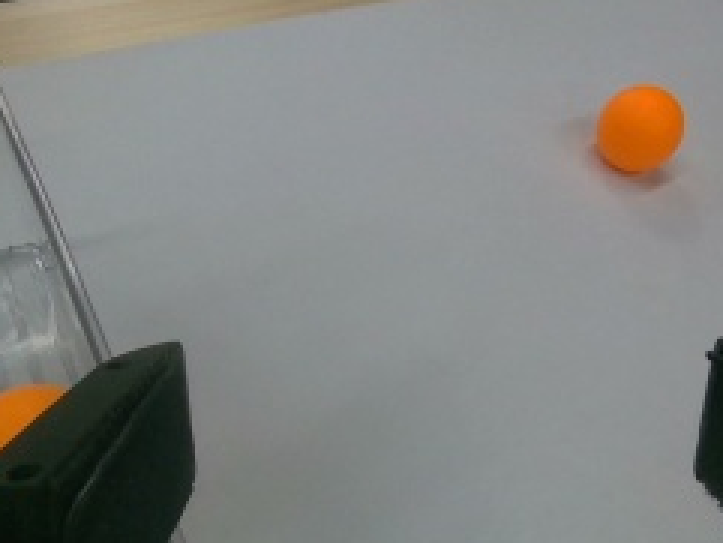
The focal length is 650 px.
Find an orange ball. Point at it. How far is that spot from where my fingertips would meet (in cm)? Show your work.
Where the fingertips would meet: at (437, 379), depth ~ 11.4 cm
Orange ball: at (643, 118), depth ~ 29.8 cm
Ahead = object depth - fingertip depth = 29.8 - 11.4 = 18.4 cm
Right of the fingertips ~ 11.1 cm
Down from the fingertips ~ -10.8 cm
Total distance = sqrt(ahead**2 + right**2 + down**2) = sqrt(18.4**2 + 11.1**2 + (-10.8)**2) = 24.1 cm
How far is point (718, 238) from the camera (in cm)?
30.4
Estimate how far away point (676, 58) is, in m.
0.40
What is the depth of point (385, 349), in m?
0.24
